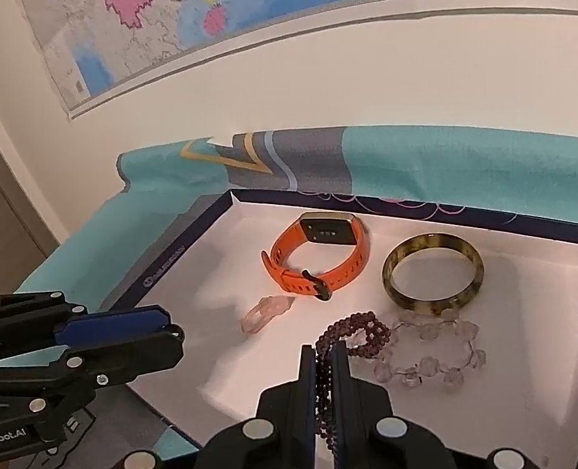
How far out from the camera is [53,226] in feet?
4.193

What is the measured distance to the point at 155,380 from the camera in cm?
22.8

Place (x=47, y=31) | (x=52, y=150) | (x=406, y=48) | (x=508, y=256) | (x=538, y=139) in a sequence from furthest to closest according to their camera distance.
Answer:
1. (x=52, y=150)
2. (x=47, y=31)
3. (x=406, y=48)
4. (x=538, y=139)
5. (x=508, y=256)

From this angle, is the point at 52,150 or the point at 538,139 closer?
the point at 538,139

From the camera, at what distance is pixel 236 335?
235 mm

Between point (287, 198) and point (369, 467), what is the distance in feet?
0.816

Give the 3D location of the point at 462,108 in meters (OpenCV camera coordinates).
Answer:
(0.132, -0.100, 0.258)

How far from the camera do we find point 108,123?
1.926 feet

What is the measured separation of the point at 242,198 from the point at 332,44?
0.156 metres

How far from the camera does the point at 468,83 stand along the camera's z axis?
0.244 meters

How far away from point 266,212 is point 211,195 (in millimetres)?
115

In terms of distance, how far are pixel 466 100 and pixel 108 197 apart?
2.544ft

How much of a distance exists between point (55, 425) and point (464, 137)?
30.4cm

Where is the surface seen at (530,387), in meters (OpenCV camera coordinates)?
(0.113, 0.071, 0.140)

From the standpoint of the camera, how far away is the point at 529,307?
0.567 feet

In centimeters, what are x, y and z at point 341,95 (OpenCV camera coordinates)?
(4.5, -12.4, 31.7)

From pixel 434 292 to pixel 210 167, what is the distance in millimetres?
330

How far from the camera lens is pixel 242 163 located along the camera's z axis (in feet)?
1.378

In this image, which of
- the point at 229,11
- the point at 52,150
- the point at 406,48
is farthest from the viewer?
the point at 52,150

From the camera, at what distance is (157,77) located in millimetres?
445

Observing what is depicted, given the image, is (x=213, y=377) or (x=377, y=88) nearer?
(x=213, y=377)

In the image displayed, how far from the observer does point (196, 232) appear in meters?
0.317

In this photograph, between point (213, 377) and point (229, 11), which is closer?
point (213, 377)
